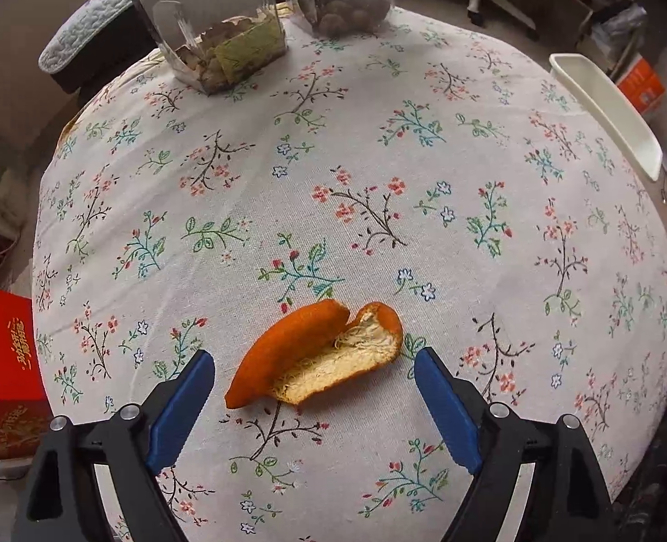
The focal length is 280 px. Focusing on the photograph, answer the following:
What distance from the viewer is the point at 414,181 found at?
15.8cm

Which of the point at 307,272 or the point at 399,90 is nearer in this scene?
the point at 307,272

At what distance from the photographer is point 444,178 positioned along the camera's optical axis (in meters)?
0.158

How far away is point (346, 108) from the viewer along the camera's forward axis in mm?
176

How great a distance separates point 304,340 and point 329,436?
0.171 ft

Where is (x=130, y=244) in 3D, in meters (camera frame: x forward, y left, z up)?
(0.155, 0.135, 0.019)

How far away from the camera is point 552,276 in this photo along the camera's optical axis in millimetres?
139

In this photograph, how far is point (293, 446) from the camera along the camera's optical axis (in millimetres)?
121

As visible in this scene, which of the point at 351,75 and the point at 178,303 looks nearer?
the point at 178,303

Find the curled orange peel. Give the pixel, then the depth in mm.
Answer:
(316, 358), 123 mm

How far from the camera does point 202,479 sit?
0.377 ft

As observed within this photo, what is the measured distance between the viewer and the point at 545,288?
13.7cm

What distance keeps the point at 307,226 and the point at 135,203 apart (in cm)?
12.9

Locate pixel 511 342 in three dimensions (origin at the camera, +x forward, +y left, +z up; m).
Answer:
(0.131, -0.098, -0.038)

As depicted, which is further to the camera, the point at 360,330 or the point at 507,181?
the point at 507,181

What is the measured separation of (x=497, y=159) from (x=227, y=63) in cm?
21.3

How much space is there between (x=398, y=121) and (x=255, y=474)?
9.07 inches

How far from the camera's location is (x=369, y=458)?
4.65 inches
